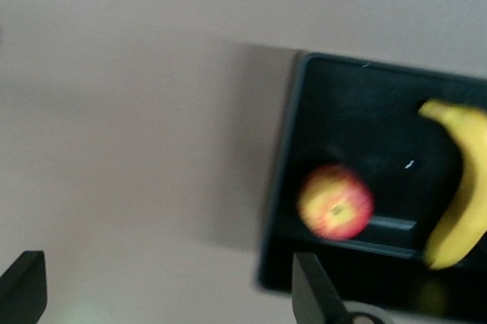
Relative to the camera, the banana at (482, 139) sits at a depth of 0.422 m.
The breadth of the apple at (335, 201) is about 0.075 m.
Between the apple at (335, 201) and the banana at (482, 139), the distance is 0.162 m.
